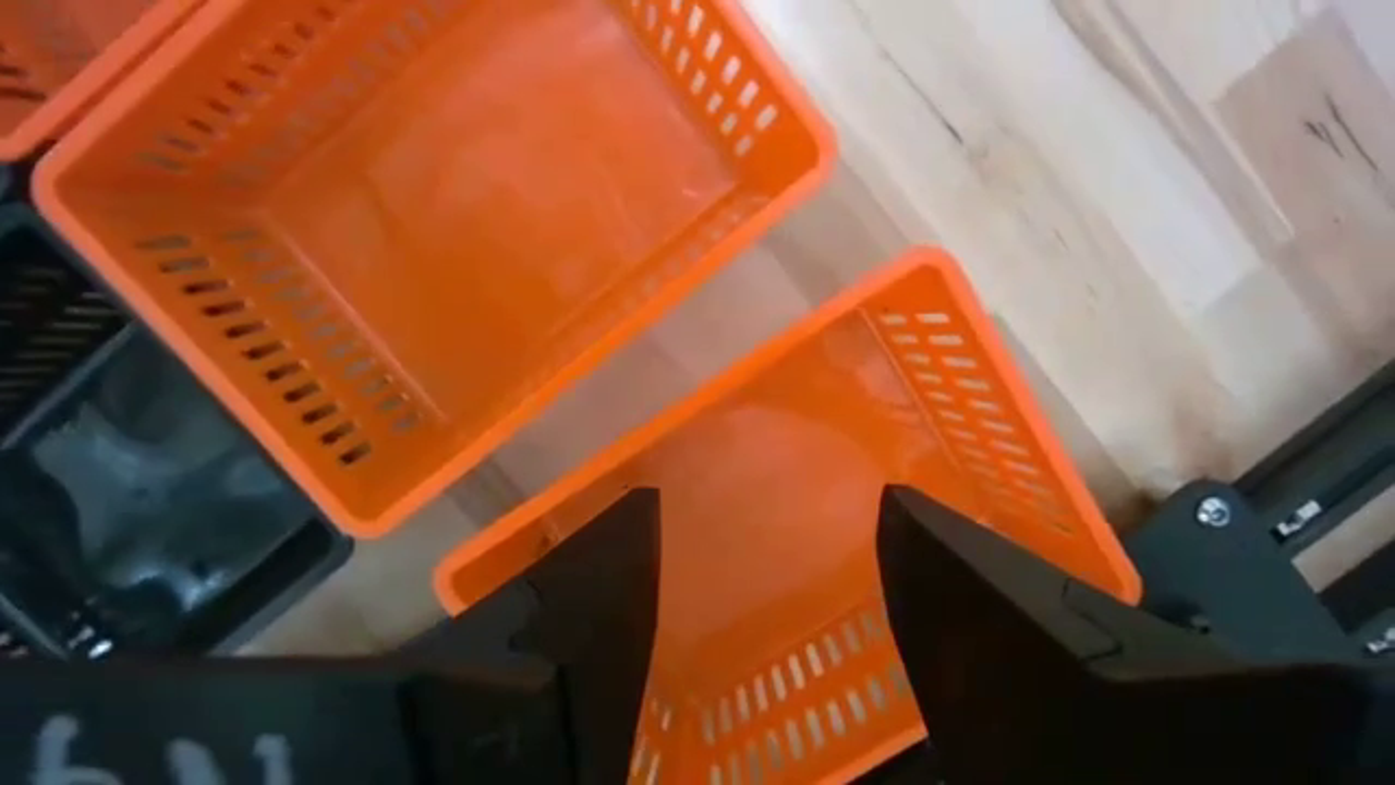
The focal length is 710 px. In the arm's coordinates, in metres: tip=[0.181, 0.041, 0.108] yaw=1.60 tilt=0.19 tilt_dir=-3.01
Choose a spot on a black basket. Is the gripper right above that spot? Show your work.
Black basket: pixel (166, 544)
Where the gripper would land: (746, 392)
Gap right in the picture ≈ -0.193 m
Gap up in the picture ≈ -0.049 m
Picture right, in the arm's axes = (cos(yaw), sin(yaw)) = (cos(1.60), sin(1.60)) = (-0.029, 1.000)
Picture up, in the arm's axes = (-sin(yaw), cos(yaw)) = (-1.000, -0.029)
Move = gap right × picture right + gap up × picture up = -0.193 × (-0.029, 1.000) + (-0.049) × (-1.000, -0.029) = (0.055, -0.192) m
Goal = tip + move = (0.181, 0.041) + (0.055, -0.192) = (0.236, -0.151) m
Distance to move = √(0.055² + (-0.192)²) = 0.200 m
Lined up (within 0.02 m)? 0.200 ≥ 0.02, so no
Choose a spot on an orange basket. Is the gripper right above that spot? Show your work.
Orange basket: pixel (399, 195)
Where the gripper would land: (746, 392)
Gap right in the picture ≈ -0.106 m
Gap up in the picture ≈ 0.062 m
Picture right, in the arm's axes = (cos(yaw), sin(yaw)) = (cos(1.60), sin(1.60)) = (-0.029, 1.000)
Picture up, in the arm's axes = (-sin(yaw), cos(yaw)) = (-1.000, -0.029)
Move = gap right × picture right + gap up × picture up = -0.106 × (-0.029, 1.000) + 0.062 × (-1.000, -0.029) = (-0.059, -0.108) m
Goal = tip + move = (0.181, 0.041) + (-0.059, -0.108) = (0.122, -0.067) m
Distance to move = √((-0.059)² + (-0.108)²) = 0.123 m
Lined up (within 0.02 m)? 0.123 ≥ 0.02, so no
